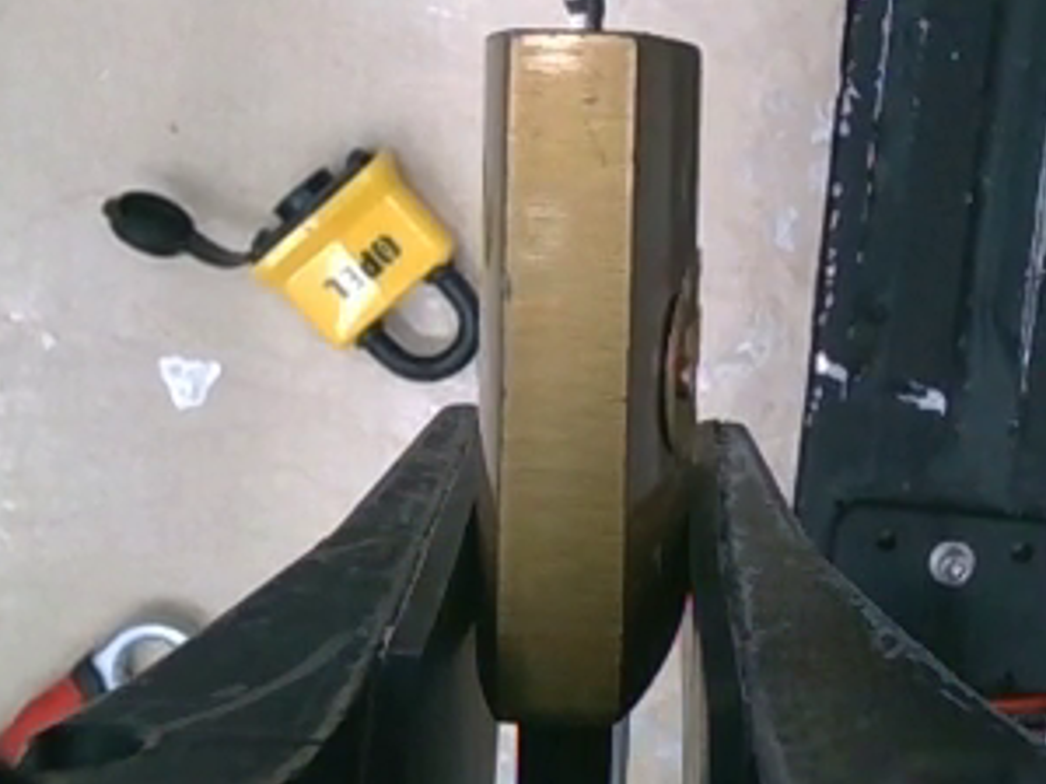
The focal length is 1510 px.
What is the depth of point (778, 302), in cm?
44.1
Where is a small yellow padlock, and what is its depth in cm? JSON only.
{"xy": [351, 250], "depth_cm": 40.7}
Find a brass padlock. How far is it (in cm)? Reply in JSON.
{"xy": [585, 365], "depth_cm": 9.9}
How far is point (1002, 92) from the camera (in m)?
0.431
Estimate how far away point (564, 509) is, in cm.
10.0
